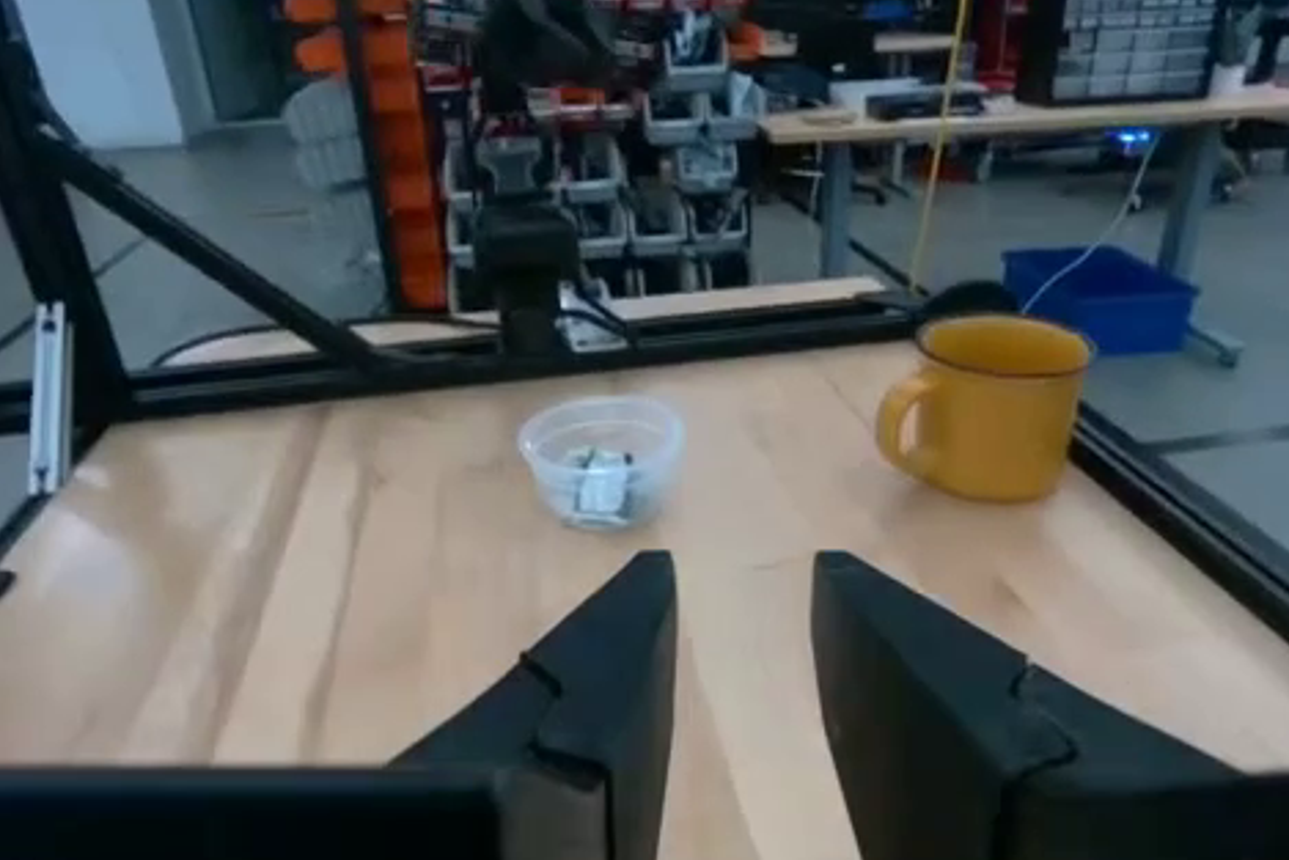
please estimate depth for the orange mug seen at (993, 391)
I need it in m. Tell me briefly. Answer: The orange mug seen at (993, 391) has a depth from the camera of 0.538 m.
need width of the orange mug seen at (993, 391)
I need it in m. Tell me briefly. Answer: The estimated width of the orange mug seen at (993, 391) is 0.113 m.
